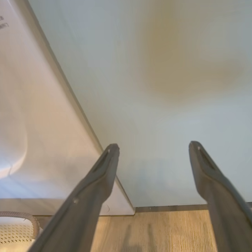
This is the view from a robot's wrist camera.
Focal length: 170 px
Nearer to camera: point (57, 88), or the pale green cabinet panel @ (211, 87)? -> Of point (57, 88) and the pale green cabinet panel @ (211, 87), the camera is closer to the pale green cabinet panel @ (211, 87).
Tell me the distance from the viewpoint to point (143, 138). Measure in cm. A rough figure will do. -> Along the camera's viewing axis, point (143, 138) is 27 cm out.
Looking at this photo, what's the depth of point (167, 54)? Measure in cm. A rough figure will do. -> Relative to the camera, point (167, 54) sits at a depth of 18 cm.
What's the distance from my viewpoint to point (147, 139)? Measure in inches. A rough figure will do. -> The depth of point (147, 139) is 10 in.
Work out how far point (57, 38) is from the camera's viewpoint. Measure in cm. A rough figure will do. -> The estimated depth of point (57, 38) from the camera is 19 cm.
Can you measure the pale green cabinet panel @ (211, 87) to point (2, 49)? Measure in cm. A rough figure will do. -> The estimated distance from point (2, 49) to the pale green cabinet panel @ (211, 87) is 24 cm.
